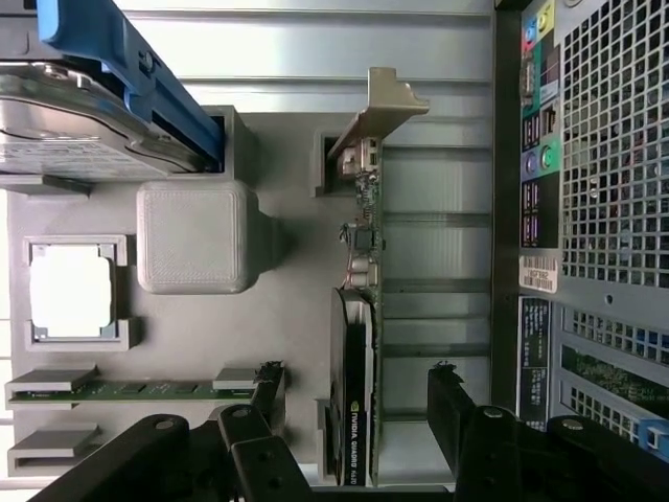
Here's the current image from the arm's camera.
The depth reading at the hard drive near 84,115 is 11.2 centimeters.
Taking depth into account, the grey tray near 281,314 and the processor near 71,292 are 11.5 centimeters apart.
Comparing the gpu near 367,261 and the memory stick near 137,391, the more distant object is the memory stick.
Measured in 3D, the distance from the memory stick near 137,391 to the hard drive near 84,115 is 16.2 centimeters.
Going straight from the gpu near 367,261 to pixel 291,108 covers 12.3 centimeters.
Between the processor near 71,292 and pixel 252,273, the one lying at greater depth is the processor near 71,292.
